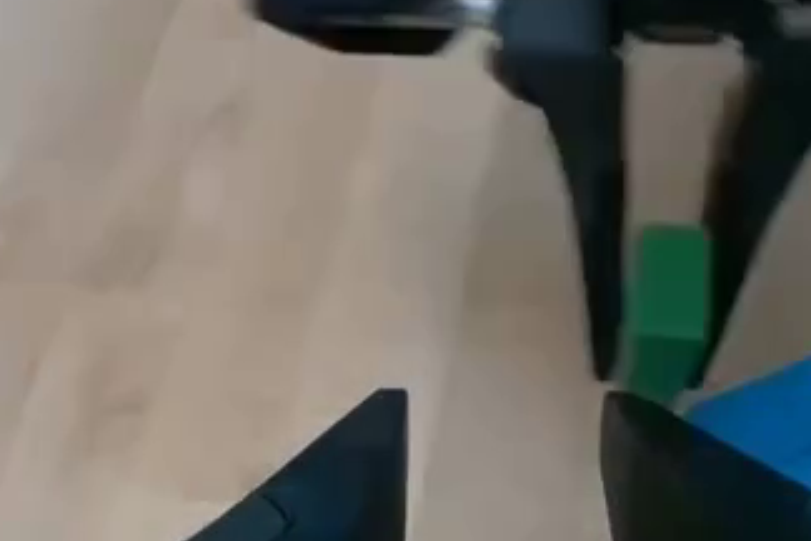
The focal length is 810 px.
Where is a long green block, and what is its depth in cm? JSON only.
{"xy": [669, 289], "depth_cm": 17.4}
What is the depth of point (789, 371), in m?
0.227
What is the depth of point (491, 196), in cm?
27.8
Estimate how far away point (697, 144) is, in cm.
27.4
